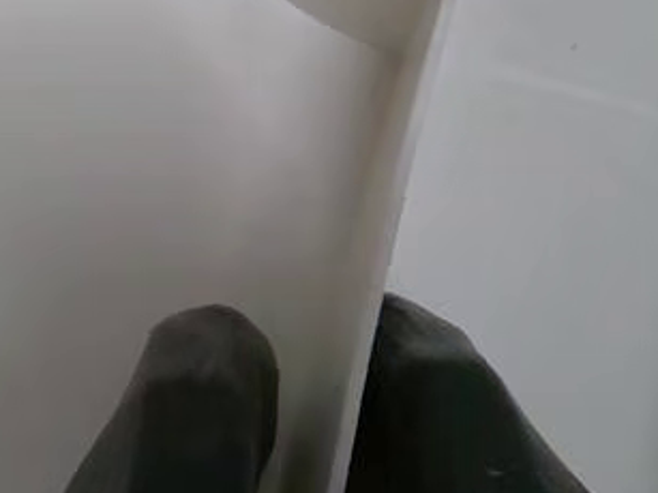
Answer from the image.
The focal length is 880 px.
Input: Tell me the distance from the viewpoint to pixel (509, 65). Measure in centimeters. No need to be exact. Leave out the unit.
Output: 12
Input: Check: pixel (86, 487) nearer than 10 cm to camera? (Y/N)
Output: Y.
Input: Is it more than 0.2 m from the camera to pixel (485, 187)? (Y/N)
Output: N.
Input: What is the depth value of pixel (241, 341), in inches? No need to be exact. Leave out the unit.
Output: 3
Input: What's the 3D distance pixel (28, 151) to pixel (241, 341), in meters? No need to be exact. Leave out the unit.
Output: 0.06
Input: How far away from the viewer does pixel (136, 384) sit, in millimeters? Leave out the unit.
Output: 71
